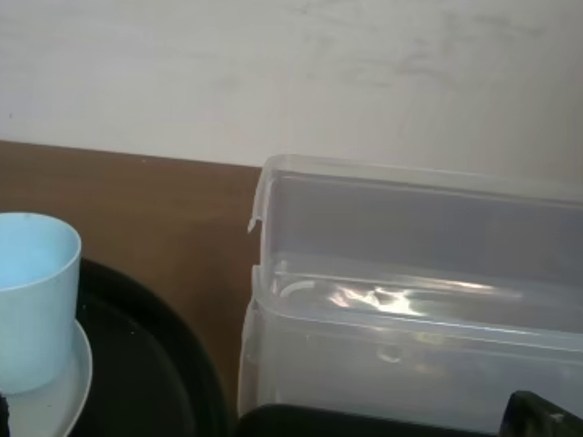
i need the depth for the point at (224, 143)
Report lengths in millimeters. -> 618 millimeters
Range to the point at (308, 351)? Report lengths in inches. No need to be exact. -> 9 inches
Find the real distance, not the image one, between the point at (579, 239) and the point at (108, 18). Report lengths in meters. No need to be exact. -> 0.50 meters
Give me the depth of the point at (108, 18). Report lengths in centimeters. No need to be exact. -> 55 centimeters
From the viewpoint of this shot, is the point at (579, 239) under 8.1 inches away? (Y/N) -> N
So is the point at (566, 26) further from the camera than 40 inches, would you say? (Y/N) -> N
